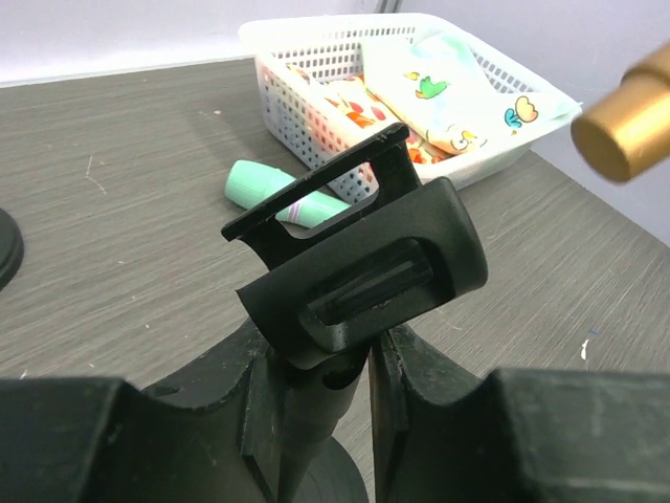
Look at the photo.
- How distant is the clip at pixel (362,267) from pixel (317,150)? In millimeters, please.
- 373mm.
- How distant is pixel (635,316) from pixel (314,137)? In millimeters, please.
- 377mm.
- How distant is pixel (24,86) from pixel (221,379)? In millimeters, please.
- 516mm.
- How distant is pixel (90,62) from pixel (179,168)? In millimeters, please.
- 213mm.
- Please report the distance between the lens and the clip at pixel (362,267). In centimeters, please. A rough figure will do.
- 9cm.
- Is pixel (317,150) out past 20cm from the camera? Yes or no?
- Yes.
